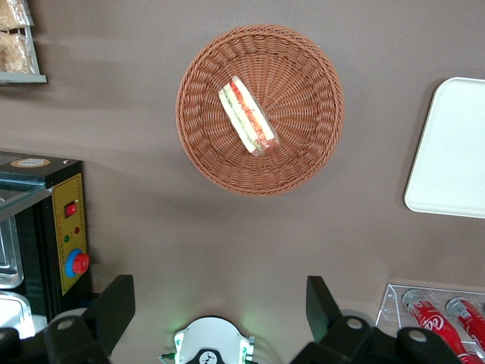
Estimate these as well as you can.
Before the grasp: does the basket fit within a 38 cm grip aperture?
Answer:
Yes.
